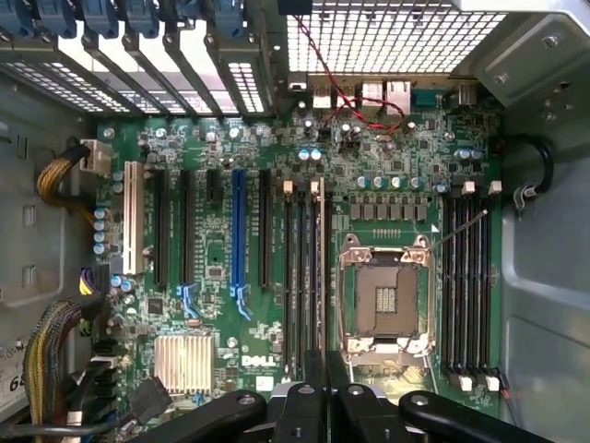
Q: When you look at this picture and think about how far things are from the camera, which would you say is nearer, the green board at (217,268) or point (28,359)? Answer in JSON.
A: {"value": "point (28,359)"}
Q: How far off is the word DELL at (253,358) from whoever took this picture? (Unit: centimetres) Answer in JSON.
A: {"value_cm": 28.6}
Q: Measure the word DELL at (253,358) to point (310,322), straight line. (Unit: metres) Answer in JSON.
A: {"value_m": 0.053}
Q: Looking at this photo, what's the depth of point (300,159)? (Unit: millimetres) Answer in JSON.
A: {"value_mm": 280}
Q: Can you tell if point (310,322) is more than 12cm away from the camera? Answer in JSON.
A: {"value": true}
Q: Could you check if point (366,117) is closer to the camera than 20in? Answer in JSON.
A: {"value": true}
